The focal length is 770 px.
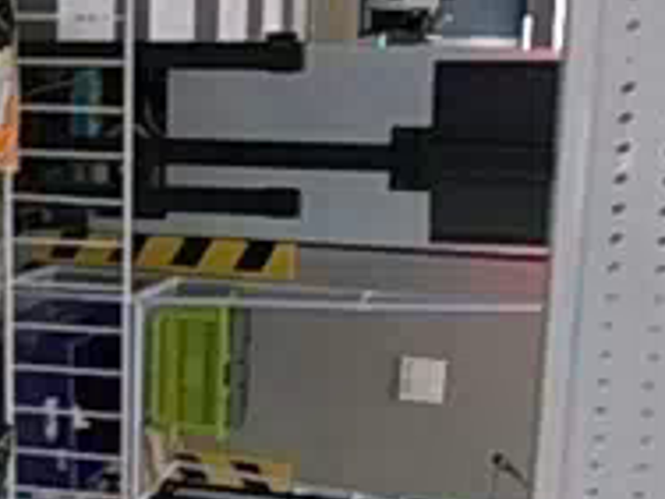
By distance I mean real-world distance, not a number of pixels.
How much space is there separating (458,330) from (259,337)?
56.7 cm

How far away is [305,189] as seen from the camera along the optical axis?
2.158 m

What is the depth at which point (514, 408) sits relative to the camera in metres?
2.100

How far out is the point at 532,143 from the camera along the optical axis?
1321mm

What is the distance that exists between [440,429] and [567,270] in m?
1.797

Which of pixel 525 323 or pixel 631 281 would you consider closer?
pixel 631 281

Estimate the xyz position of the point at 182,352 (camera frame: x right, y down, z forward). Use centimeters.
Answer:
(-36.8, 25.0, 187.2)

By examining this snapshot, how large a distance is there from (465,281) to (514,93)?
2.706 ft

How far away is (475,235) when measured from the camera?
1.453 m

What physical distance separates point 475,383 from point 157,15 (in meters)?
1.266

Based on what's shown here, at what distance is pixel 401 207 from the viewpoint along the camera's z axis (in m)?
2.125

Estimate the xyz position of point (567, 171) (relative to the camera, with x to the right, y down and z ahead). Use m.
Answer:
(0.125, -0.042, 0.411)

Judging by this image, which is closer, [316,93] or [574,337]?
[574,337]

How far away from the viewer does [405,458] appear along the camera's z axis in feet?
7.098

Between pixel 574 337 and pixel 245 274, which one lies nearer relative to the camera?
pixel 574 337

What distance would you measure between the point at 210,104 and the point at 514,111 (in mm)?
1049

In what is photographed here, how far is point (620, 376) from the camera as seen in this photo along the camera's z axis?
42.4 cm

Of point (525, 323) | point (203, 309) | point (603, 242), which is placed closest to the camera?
point (603, 242)

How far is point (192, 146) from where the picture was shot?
138.6cm

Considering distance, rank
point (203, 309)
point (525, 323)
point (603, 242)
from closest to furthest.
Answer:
point (603, 242), point (203, 309), point (525, 323)

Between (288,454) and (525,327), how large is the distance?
770 mm

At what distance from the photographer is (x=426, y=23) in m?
8.885

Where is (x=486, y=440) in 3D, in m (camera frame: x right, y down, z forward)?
(0.420, 0.523, 2.117)
